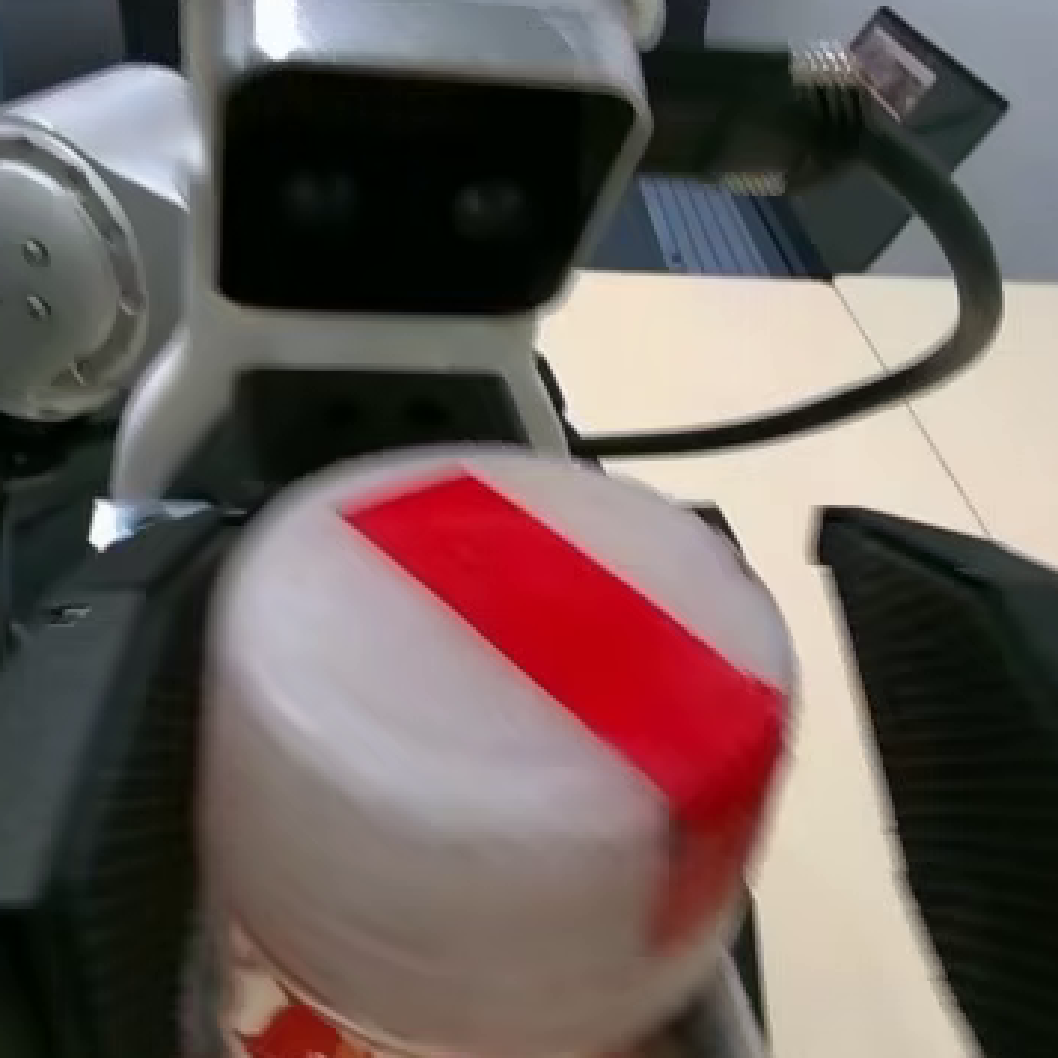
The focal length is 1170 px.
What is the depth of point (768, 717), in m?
0.082
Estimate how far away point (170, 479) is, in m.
0.155
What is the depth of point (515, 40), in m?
0.106
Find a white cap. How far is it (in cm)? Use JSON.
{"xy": [500, 687], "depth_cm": 8.0}
